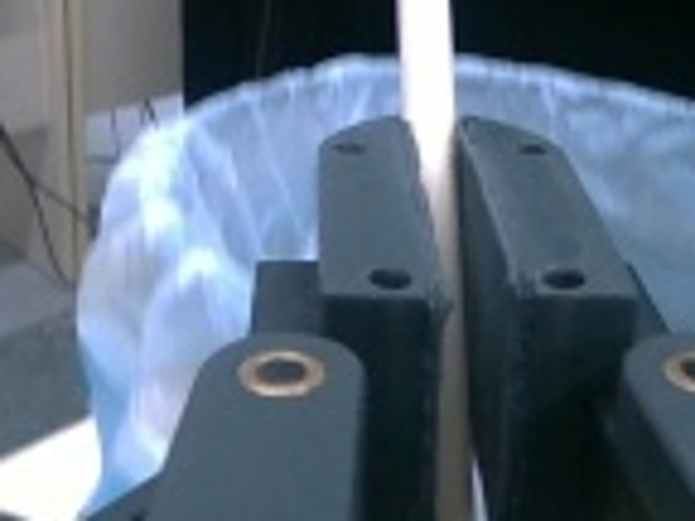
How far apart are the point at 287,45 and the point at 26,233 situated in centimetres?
67.2

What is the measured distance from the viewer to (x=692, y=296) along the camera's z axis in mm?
409

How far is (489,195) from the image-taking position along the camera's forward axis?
0.09 meters

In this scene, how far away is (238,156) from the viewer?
0.37 m

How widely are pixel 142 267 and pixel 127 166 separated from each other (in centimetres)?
4.6

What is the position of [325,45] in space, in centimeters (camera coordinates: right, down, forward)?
(-3.5, -33.9, 162.1)

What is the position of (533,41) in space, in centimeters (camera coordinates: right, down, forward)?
(25.5, -30.4, 142.8)

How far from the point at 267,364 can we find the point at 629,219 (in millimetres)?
365

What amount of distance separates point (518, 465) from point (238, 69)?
1552 mm

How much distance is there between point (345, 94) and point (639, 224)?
0.13 m

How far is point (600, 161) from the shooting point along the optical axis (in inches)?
16.60

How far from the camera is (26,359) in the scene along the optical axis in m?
1.68

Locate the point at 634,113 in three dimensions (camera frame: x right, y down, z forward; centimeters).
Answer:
(11.4, -5.9, 41.5)

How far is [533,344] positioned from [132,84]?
1.81 meters

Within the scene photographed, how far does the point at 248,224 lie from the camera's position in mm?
381

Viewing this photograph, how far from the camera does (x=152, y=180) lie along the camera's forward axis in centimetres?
30.9

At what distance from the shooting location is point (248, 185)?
38.0 centimetres

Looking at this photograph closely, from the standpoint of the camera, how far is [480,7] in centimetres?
147.6
